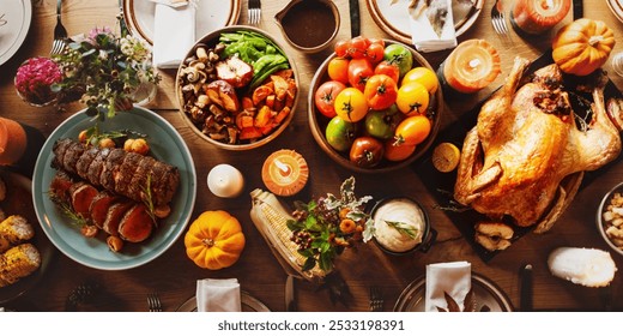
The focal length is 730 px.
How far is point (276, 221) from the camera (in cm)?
128.2
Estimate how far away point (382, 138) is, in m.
1.24
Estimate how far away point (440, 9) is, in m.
1.29
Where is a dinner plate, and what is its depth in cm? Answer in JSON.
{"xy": [97, 245], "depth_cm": 129.9}
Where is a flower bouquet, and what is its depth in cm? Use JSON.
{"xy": [106, 72], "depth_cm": 124.1}
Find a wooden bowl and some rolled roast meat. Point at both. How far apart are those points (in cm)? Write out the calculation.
Wooden bowl: at (344, 156), depth ≈ 126.7 cm
Rolled roast meat: at (118, 171), depth ≈ 124.7 cm
Difference in the image plane ≈ 38.6 cm
Depth difference = 126.7 - 124.7 = 2.0 cm
Total distance = √(difference in the image plane² + depth difference²) = √(38.6² + 2.0²) = 38.7 cm
